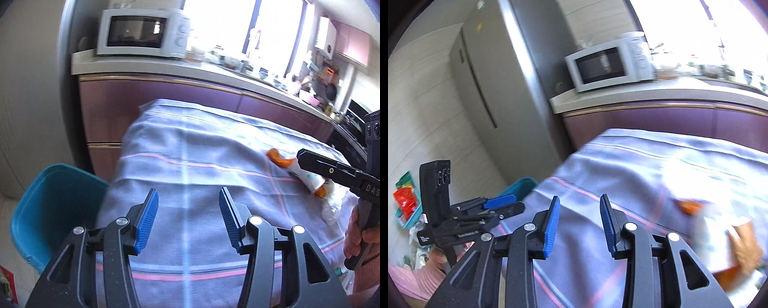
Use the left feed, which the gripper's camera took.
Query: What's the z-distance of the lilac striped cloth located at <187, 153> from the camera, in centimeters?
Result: around 24.5 cm
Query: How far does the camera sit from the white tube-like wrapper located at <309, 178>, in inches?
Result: around 8.8 in
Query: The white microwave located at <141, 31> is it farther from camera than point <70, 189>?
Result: yes
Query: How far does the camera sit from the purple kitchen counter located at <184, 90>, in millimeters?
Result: around 581 mm
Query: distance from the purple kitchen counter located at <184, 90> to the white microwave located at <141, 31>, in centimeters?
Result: around 37.6 cm
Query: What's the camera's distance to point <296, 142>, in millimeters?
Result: around 417 mm
